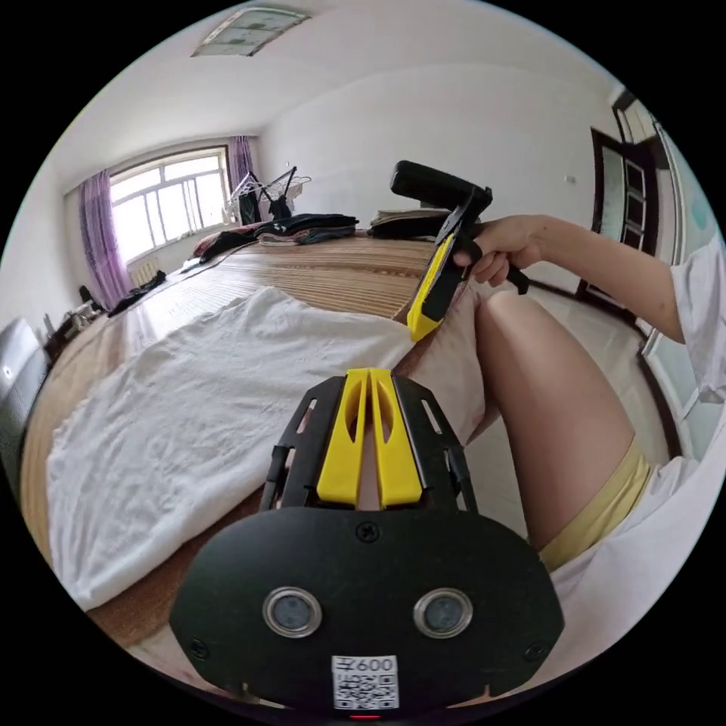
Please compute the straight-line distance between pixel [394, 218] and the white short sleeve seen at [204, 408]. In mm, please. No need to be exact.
854 millimeters
